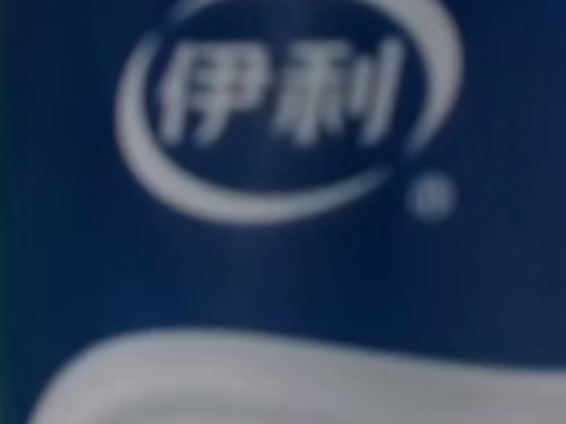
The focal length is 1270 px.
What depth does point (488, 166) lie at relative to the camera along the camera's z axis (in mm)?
74

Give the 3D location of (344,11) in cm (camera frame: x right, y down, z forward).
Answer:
(0.3, -1.1, 7.2)

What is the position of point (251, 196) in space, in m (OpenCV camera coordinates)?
(-0.002, -0.001, 0.074)

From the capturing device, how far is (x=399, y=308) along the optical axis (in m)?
0.076

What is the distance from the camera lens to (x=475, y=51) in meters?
0.073

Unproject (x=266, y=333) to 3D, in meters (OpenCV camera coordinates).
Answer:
(-0.001, 0.007, 0.076)

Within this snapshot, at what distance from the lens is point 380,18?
7.2cm

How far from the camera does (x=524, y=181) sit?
75 millimetres

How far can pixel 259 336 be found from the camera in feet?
0.248

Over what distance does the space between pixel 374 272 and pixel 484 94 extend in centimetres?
1.2

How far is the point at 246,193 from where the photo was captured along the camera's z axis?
0.074 m

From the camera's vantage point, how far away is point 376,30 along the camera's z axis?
0.238 ft

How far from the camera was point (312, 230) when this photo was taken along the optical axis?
0.075 meters
